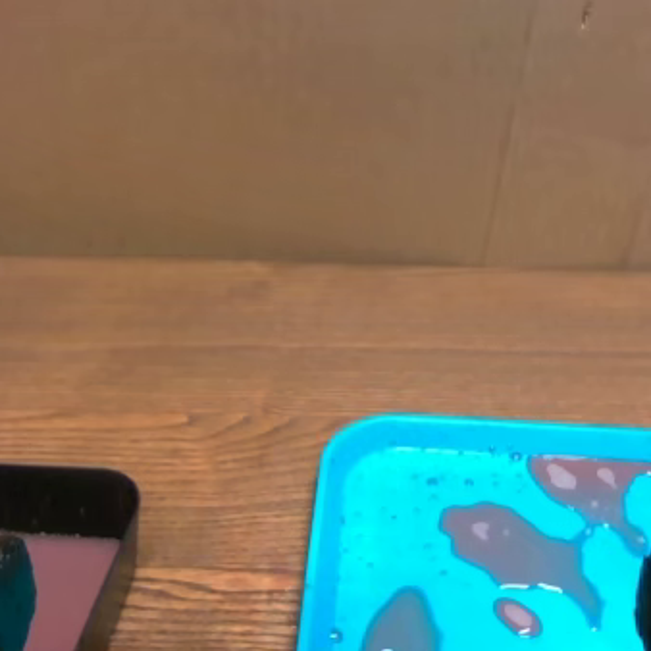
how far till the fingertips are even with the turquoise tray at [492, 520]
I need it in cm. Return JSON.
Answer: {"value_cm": 18.3}
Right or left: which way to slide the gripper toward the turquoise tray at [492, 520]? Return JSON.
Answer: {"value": "right"}
